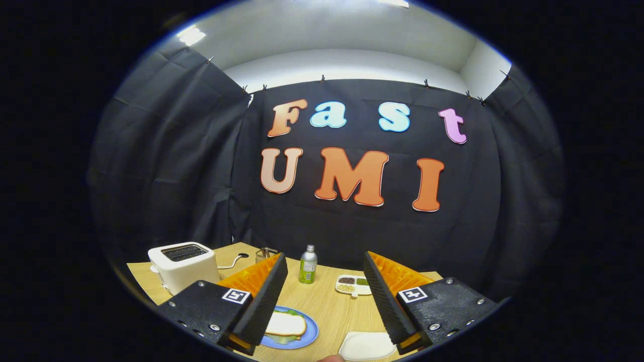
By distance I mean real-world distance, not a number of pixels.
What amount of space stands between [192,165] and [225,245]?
2.167 feet

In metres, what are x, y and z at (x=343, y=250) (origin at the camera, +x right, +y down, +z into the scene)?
(0.088, 0.383, 0.820)

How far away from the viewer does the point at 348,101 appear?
93.2cm

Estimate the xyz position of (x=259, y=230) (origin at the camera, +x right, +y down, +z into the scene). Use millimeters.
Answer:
(-449, 330, 1008)

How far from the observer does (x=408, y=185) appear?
77.8 cm

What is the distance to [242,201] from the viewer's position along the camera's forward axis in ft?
3.410

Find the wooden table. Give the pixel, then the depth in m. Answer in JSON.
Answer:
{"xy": [327, 306], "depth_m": 0.400}

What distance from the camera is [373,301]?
43.1 cm

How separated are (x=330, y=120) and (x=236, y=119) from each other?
31.07 inches

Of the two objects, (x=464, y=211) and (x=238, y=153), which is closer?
(x=464, y=211)

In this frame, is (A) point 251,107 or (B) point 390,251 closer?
(B) point 390,251

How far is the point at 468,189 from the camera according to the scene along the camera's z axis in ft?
2.255

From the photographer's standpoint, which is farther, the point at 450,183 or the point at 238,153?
the point at 238,153

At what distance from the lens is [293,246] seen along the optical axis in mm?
906

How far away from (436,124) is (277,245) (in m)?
1.322

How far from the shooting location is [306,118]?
3.236 feet

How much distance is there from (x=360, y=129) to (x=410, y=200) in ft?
1.732

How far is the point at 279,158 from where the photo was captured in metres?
0.990
